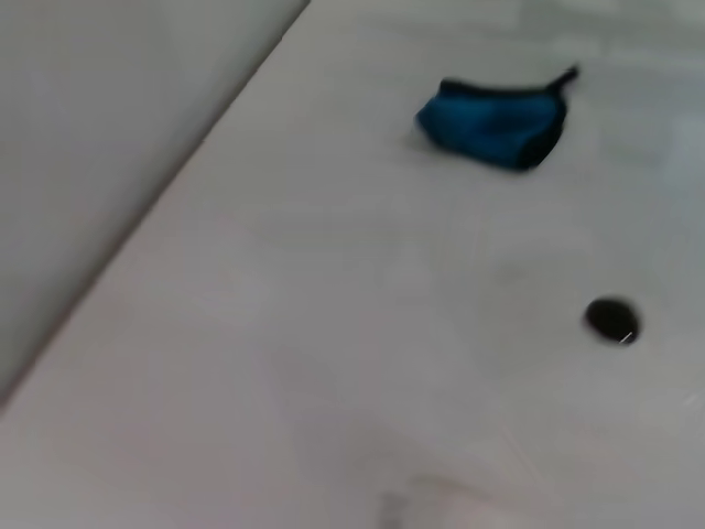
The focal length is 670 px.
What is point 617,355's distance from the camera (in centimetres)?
46.2

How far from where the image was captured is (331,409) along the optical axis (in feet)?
1.44

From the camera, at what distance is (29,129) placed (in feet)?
1.40

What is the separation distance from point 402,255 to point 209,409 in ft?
0.61

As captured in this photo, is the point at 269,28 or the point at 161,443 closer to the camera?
the point at 161,443

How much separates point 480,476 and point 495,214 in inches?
8.83

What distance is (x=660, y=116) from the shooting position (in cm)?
62.5

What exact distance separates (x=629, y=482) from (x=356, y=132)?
0.37 metres

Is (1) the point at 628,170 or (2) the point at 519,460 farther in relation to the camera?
(1) the point at 628,170

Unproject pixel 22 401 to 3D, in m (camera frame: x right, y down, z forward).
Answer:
(-0.212, 0.088, 0.446)

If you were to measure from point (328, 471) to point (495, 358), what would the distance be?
0.14m

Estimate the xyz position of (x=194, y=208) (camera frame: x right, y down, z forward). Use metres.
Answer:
(-0.125, -0.049, 0.559)

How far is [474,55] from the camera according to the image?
2.287ft

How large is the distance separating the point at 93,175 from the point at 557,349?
353 millimetres

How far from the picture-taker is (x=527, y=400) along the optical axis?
0.44m

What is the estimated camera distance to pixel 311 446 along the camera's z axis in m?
0.42

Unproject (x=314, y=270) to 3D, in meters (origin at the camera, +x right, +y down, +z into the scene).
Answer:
(-0.023, 0.002, 0.511)

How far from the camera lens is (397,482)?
1.335 feet

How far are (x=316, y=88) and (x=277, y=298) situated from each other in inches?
10.40

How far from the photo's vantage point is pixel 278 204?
56.1 cm

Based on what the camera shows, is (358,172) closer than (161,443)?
No
